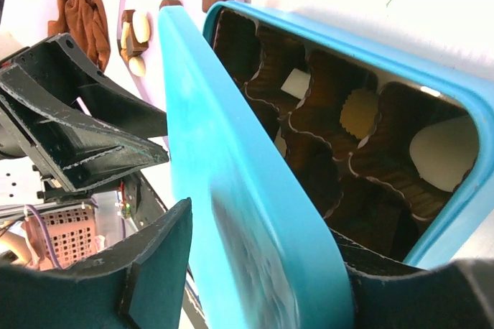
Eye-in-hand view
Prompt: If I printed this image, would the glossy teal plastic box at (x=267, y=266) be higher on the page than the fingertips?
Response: no

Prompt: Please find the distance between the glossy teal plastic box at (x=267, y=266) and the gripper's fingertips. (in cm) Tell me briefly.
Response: approx 7.1 cm

